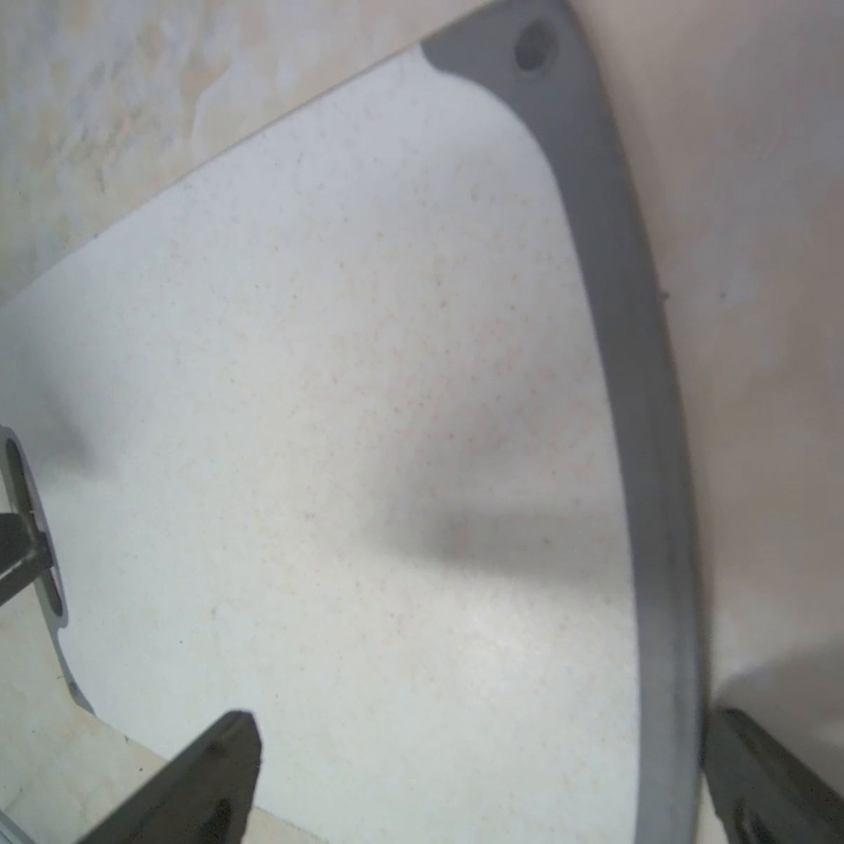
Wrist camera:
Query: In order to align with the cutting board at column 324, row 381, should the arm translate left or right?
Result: left
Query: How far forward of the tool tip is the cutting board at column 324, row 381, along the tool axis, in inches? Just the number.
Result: 2.1
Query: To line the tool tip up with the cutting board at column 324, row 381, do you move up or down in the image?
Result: up
